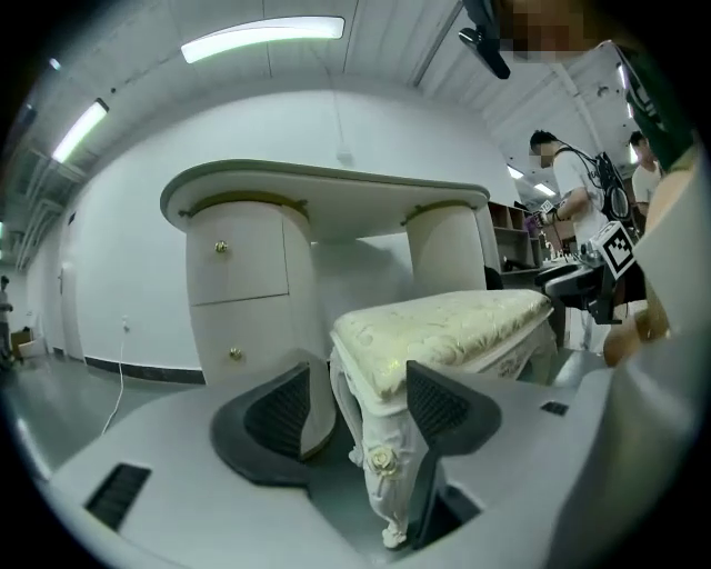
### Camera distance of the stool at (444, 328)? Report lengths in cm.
Around 14.6 cm.

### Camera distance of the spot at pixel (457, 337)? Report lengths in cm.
Around 13.0 cm.

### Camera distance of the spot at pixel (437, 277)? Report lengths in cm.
Around 54.5 cm.

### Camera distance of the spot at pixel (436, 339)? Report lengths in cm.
Around 13.0 cm.

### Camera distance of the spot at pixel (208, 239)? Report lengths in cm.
Around 28.3 cm.

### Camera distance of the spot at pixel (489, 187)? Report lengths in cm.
Around 111.8 cm.

